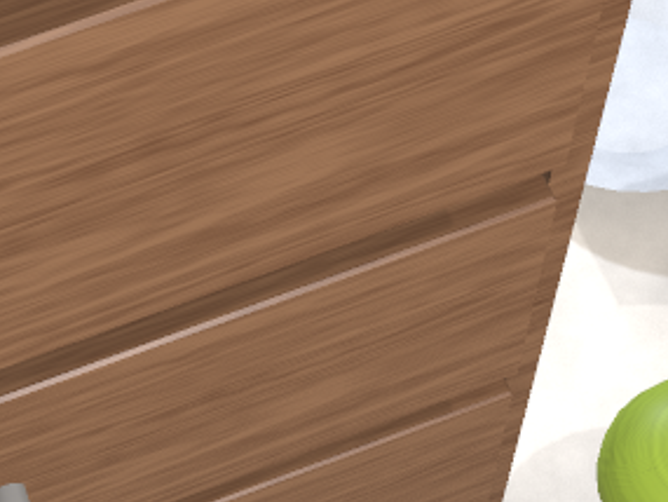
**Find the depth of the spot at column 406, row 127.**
0.277 m

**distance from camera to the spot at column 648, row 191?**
0.686 m

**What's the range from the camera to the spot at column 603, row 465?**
0.595 m

